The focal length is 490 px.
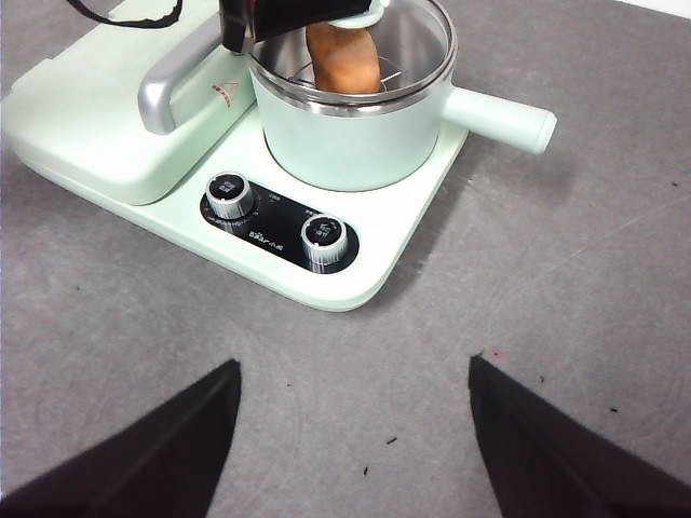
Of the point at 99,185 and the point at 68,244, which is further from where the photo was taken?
the point at 68,244

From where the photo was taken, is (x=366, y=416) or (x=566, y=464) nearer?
(x=566, y=464)

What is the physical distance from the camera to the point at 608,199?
0.461 metres

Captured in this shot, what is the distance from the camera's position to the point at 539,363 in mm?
377

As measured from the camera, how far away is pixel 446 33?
364 millimetres

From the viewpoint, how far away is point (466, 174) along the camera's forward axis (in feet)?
1.566

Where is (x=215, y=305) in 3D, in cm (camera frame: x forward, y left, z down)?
(40.1, 11.4, 4.0)

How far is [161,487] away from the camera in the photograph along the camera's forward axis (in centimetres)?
8.2

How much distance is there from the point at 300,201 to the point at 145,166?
4.67 inches

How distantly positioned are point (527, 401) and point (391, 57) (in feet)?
1.217

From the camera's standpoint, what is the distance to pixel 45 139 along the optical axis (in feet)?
1.248

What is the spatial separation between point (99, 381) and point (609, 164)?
49.4cm

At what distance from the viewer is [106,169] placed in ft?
1.202

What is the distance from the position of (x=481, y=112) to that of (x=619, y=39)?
0.357 m

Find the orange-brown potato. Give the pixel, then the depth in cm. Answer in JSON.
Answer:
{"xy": [342, 57], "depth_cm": 35.1}

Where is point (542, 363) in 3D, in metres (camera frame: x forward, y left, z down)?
(0.377, -0.145, 0.082)

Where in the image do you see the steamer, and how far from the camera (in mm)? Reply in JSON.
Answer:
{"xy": [356, 126], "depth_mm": 335}

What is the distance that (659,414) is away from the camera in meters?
0.356

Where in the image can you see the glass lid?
(415, 39)

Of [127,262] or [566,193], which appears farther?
[566,193]
